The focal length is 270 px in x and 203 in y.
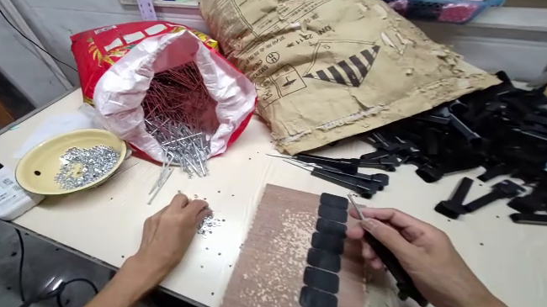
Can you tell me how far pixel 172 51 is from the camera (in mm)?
412

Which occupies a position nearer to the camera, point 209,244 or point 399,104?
point 209,244

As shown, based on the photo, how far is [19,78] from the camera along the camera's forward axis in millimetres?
944

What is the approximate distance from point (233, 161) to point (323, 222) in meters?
0.195

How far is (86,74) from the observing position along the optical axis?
47.2 centimetres

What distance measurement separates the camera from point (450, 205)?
0.466 metres

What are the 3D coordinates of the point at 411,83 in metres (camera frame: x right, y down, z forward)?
(0.228, -0.162, 0.498)

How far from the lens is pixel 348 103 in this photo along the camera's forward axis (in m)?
0.492

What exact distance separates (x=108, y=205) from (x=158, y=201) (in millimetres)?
83

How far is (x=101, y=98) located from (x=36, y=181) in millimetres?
227

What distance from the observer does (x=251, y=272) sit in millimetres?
351

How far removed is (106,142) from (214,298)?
1.184 ft

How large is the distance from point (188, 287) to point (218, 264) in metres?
0.050

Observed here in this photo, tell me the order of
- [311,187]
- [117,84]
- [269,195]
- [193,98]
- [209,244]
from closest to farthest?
[117,84]
[209,244]
[269,195]
[311,187]
[193,98]

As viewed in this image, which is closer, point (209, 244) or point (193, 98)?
point (209, 244)

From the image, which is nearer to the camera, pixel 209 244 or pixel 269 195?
pixel 209 244

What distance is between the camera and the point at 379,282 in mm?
387

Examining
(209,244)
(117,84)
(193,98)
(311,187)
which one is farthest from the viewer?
(193,98)

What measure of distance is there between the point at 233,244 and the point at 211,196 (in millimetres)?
97

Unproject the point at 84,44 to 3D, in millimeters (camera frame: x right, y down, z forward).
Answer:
(-459, -354, 539)

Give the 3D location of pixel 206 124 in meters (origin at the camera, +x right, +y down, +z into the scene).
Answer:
(-0.144, -0.082, 0.544)

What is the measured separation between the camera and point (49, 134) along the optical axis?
1.554 feet

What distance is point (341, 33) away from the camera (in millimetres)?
479
